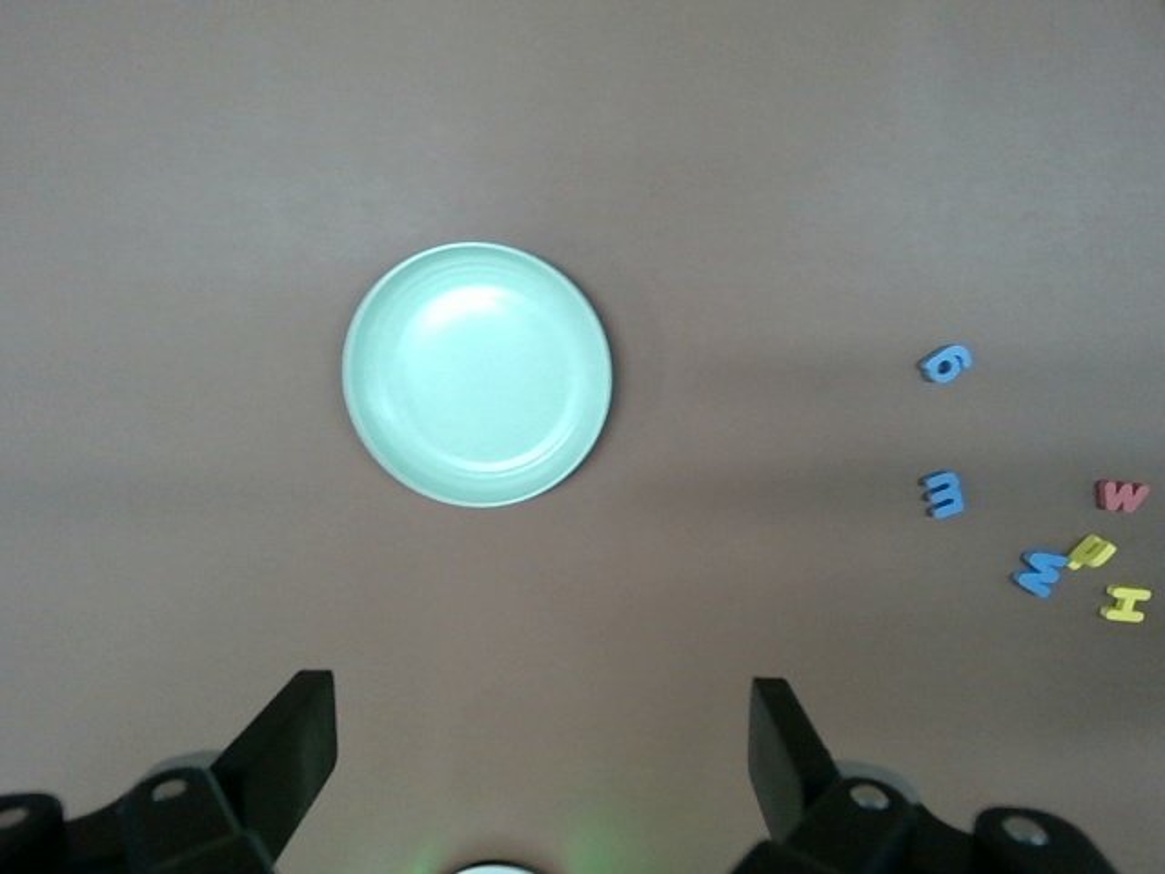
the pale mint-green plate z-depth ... 0.546 m
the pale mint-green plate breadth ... 0.200 m
